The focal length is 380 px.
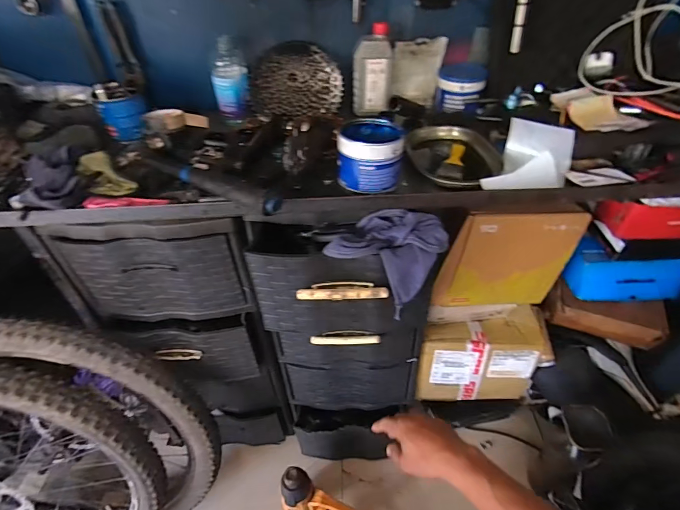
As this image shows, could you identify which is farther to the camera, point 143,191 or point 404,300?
point 143,191

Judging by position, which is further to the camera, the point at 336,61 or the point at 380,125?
the point at 336,61

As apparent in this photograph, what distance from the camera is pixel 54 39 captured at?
30.37 inches

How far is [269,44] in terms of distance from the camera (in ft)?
2.64

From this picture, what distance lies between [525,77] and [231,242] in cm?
71.6

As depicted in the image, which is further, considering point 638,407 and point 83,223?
point 638,407

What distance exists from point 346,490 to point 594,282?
2.730 feet

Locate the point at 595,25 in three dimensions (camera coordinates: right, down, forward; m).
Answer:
(0.519, -0.468, 0.767)

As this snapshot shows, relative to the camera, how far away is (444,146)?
2.380 feet

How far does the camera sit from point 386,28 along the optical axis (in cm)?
77.7

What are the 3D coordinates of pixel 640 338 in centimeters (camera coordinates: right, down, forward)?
(66.8, 18.5, 84.0)

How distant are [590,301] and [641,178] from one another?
1.225 ft

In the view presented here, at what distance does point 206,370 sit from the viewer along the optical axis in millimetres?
865

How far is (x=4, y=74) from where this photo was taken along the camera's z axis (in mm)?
761

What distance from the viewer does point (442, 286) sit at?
0.81 metres

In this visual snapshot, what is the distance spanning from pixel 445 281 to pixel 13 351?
82.0cm

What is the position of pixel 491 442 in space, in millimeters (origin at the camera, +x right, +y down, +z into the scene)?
(449, 555, 1116)

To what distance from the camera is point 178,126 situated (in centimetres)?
76.4

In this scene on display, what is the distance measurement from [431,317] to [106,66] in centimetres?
90.8

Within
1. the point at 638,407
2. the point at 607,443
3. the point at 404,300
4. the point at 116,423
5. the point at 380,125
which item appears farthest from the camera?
the point at 638,407

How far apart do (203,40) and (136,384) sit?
2.303 ft

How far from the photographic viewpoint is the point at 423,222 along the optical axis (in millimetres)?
572

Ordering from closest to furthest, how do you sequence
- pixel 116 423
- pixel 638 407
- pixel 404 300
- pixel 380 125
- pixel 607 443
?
pixel 404 300, pixel 380 125, pixel 116 423, pixel 607 443, pixel 638 407
